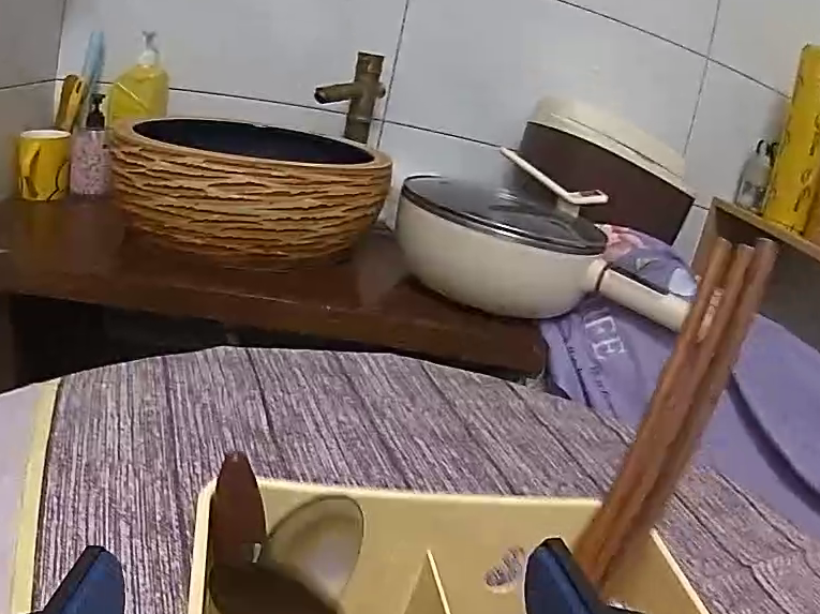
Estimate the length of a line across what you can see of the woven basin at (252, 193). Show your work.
Actual span: about 34.3 cm
Edge pixels: (110, 176), (378, 214)
Span in the image = sqrt((378 - 110)^2 + (214 - 176)^2) = 271 px
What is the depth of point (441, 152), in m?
1.11
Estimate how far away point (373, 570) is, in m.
0.20
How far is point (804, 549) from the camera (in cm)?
44.0
